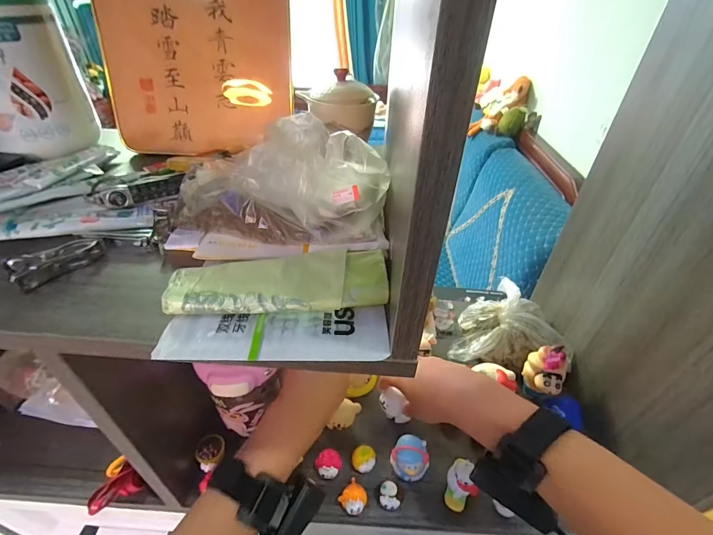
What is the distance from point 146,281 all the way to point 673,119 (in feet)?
1.657

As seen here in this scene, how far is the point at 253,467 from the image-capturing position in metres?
0.291

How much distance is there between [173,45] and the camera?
0.369 meters

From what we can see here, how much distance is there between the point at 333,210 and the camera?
242 millimetres

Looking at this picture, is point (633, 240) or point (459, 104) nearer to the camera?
point (459, 104)

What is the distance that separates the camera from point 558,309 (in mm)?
536

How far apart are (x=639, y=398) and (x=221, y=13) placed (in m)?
0.596

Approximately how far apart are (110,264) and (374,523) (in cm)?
36.7

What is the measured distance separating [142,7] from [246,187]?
26.6 cm

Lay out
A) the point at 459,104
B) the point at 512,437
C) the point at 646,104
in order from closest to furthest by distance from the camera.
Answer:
the point at 459,104, the point at 512,437, the point at 646,104

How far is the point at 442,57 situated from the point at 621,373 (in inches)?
17.61

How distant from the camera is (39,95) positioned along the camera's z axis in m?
0.344

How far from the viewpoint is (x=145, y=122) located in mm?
403

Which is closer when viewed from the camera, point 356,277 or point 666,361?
point 356,277

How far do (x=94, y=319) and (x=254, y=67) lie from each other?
0.302 meters

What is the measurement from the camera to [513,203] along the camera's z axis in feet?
4.086

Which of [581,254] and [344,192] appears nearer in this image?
[344,192]

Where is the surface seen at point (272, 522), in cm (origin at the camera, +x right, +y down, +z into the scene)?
(-7.3, 22.0, 29.9)

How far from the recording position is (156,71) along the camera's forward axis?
37.9 cm

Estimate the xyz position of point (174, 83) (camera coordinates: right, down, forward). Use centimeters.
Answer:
(-20.0, -20.2, 38.3)

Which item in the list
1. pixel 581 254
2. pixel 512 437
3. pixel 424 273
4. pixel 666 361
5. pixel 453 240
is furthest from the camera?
pixel 453 240

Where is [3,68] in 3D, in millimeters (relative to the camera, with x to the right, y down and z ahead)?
(-325, -183, 320)

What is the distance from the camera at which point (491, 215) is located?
138.2 cm
